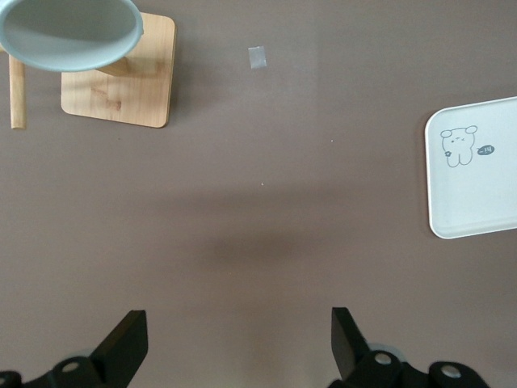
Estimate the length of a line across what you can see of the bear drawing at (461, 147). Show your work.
True size ≈ 6.0 cm
Endpoints: (458, 129), (464, 164)
Size in pixels = √((464 - 458)² + (164 - 129)²) = 36 px
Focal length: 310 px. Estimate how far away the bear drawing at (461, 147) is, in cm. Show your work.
Depth = focal length · true size / size in pixels = 310 · 6.0 / 36 = 51.7 cm
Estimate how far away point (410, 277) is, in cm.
55.7
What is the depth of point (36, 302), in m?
0.553
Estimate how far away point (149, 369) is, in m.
0.588
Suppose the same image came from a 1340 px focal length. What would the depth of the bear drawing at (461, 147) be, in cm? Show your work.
Depth = focal length · true size / size in pixels = 1340 · 6.0 / 36 = 223.3 cm
